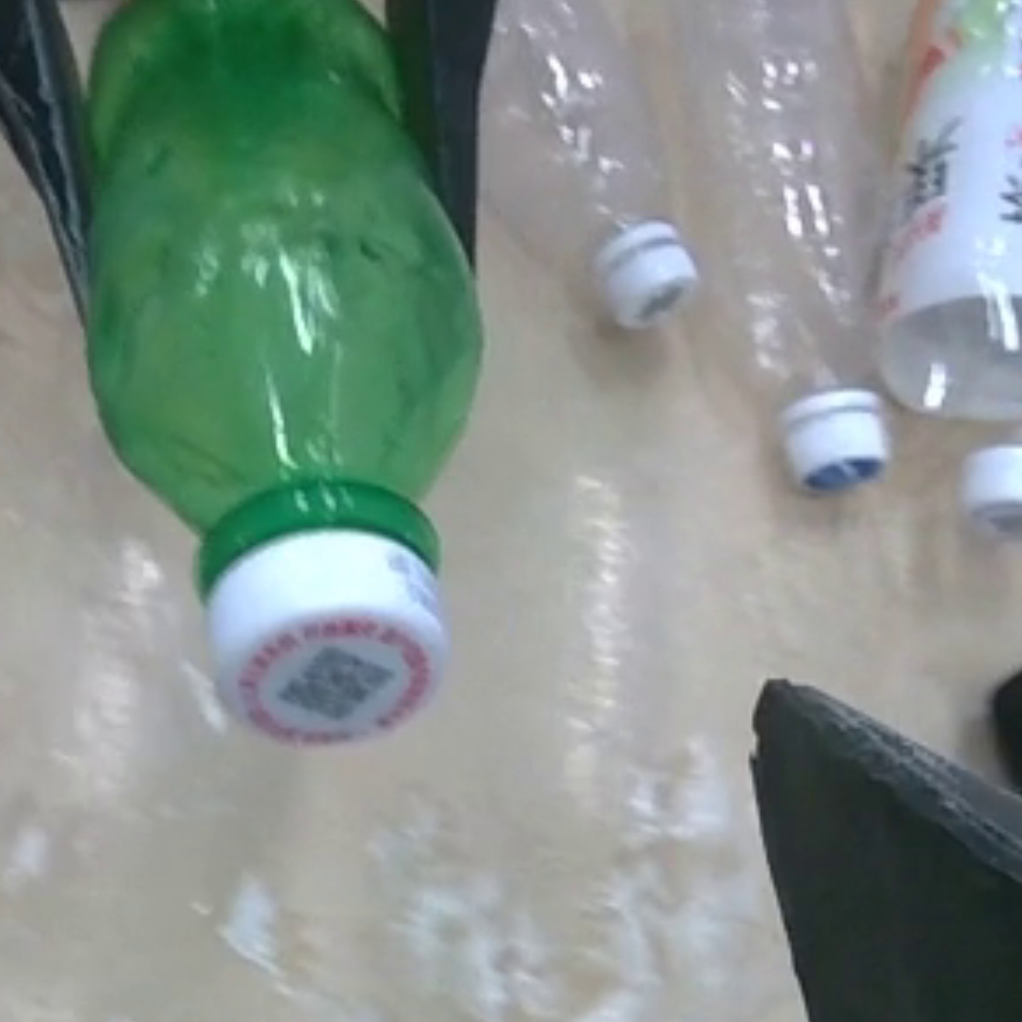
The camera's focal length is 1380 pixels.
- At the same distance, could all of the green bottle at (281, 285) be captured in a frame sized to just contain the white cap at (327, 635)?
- No
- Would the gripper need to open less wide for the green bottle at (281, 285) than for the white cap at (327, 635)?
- No
